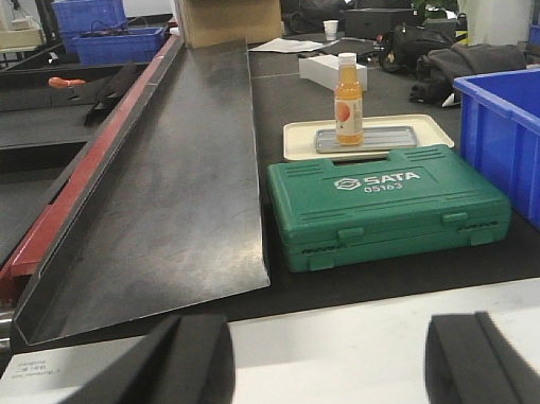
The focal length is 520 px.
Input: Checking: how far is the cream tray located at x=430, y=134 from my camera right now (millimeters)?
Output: 1224 mm.
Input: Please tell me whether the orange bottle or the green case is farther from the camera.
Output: The orange bottle.
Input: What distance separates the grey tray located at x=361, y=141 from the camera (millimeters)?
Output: 1186 mm.
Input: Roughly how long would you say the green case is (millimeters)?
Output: 330 mm.
